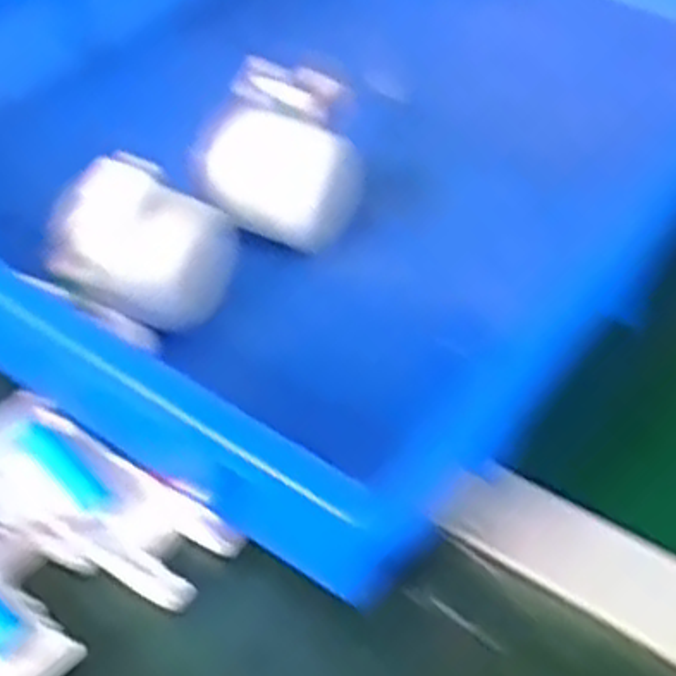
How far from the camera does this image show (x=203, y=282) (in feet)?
1.558

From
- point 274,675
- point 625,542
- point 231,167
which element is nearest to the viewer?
point 274,675

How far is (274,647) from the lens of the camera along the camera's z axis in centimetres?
40.1

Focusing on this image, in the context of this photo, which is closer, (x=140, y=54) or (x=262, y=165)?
(x=262, y=165)

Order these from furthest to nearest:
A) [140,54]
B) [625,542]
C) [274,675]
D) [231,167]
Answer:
[140,54] → [231,167] → [625,542] → [274,675]

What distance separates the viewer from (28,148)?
2.016 ft

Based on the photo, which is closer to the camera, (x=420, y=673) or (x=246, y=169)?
(x=420, y=673)

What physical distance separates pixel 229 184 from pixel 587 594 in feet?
0.754

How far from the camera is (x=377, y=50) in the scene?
688 mm

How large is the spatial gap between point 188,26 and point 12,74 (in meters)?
0.151

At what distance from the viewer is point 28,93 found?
1.968ft

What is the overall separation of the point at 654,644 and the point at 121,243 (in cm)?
25.0

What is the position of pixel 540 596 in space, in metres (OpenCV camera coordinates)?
(0.074, 0.094, 0.417)

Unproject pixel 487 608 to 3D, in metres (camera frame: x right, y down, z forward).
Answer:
(0.054, 0.097, 0.412)

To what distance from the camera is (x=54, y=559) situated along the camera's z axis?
1.320 feet

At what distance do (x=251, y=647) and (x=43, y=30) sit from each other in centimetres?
36.5

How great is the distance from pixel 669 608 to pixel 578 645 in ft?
0.131

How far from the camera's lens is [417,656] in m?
0.403

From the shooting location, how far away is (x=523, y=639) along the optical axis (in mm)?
406

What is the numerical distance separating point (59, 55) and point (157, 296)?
0.753 feet

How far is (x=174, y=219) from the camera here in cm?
44.8

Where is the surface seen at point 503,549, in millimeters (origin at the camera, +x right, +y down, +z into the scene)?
(61, 78, 424)
